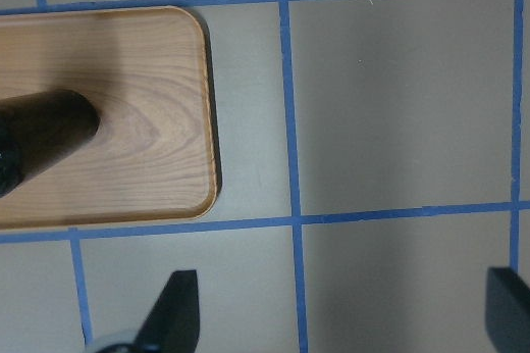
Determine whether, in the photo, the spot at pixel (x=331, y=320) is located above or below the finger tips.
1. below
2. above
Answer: 1.
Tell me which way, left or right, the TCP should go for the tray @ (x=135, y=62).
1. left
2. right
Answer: 1.
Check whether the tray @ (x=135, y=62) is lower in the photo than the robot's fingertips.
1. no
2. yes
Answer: 1.
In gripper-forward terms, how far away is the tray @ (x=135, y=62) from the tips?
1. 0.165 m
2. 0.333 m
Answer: 2.
